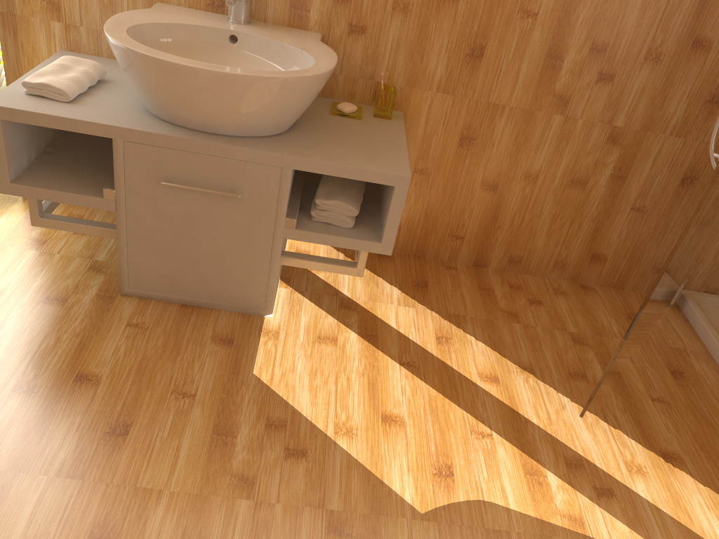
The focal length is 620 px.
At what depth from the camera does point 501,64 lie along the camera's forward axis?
2031 millimetres

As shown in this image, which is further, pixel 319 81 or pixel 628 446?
pixel 628 446

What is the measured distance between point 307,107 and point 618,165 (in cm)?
118

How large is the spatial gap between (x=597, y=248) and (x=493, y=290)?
0.46m

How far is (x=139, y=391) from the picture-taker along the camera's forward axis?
1659 millimetres

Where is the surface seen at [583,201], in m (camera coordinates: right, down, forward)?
(0.83, -0.25, 2.32)

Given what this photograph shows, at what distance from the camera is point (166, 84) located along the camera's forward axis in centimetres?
158

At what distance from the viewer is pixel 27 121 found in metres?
1.64

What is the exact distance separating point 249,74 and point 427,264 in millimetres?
1138

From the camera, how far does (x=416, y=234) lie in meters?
2.40

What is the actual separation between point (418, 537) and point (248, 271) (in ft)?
2.96

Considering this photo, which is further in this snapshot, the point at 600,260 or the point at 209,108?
the point at 600,260

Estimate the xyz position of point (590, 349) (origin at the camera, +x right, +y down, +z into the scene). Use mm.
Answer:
(808, 281, 2174)

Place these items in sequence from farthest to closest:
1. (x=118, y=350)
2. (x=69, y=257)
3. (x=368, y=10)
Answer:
1. (x=69, y=257)
2. (x=368, y=10)
3. (x=118, y=350)

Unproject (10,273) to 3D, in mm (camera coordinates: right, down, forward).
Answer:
(-1094, 12, 1950)

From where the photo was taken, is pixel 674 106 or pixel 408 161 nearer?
pixel 408 161

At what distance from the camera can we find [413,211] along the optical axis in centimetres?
235

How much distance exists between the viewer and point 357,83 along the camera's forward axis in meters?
2.07

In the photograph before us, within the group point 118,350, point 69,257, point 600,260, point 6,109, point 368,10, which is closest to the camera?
point 6,109

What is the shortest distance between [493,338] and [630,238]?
74 cm

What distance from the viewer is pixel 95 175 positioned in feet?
6.10

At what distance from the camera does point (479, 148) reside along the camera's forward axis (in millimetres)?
2198

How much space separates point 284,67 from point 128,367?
979 mm
